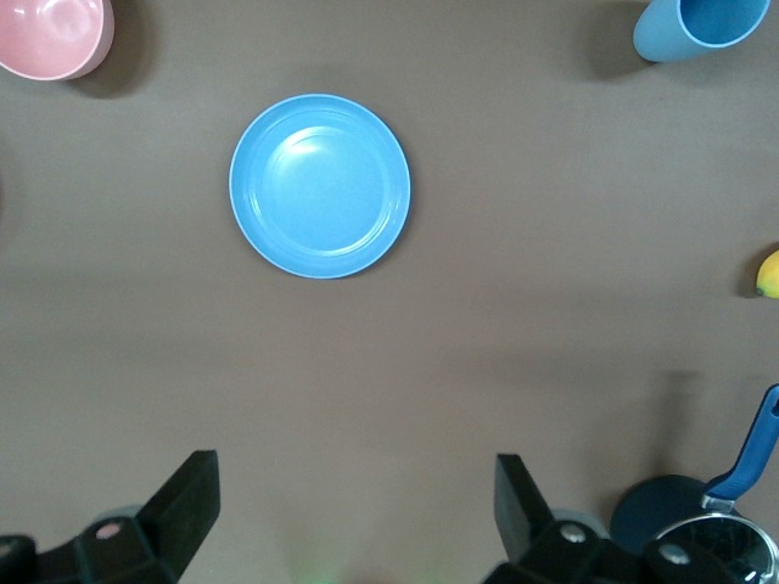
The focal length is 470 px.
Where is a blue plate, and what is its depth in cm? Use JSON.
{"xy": [319, 185], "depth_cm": 53.0}
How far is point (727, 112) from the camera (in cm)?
51.2
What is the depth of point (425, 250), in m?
0.551
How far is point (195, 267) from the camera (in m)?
0.559
